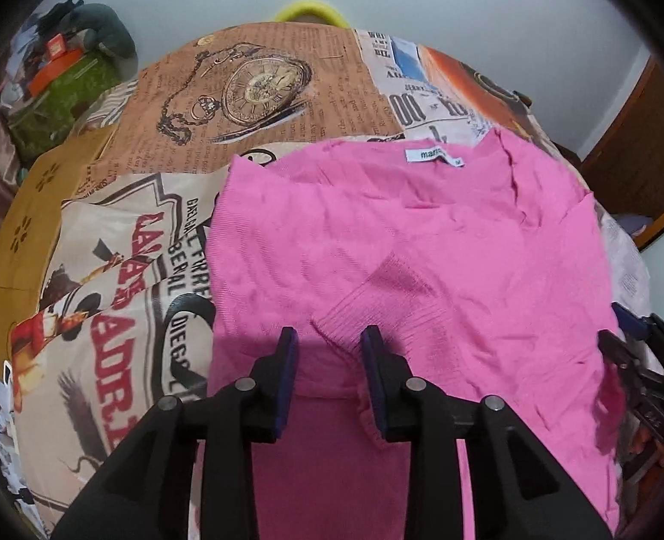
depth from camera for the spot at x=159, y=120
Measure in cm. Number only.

26.1

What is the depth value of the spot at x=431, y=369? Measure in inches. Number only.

4.1

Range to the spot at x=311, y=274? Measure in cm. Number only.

12.9

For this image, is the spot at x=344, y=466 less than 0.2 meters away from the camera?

Yes

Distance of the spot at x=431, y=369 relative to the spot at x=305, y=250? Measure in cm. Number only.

8.4

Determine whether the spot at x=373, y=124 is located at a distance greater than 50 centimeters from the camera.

No

